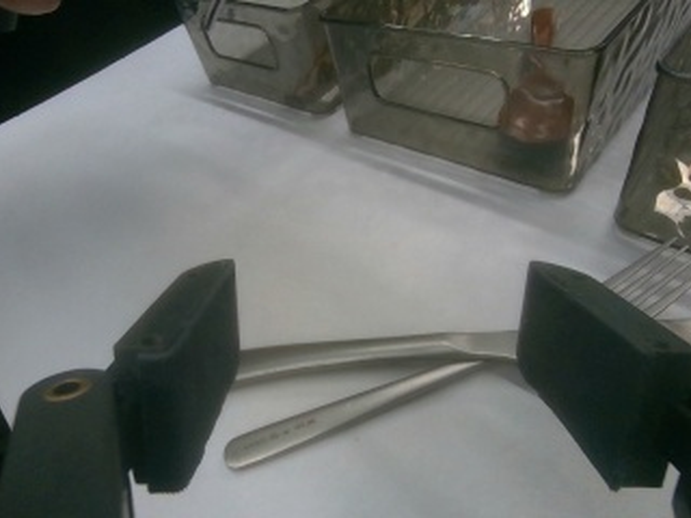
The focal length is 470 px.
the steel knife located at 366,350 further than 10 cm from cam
yes
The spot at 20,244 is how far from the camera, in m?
Around 0.310 m.
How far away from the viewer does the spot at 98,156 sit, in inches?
Maybe 14.5 in.
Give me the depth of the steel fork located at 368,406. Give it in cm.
I'd say 18.5 cm.
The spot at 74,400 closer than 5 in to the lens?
yes
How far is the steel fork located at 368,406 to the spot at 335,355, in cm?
Around 2.9 cm, point to point.
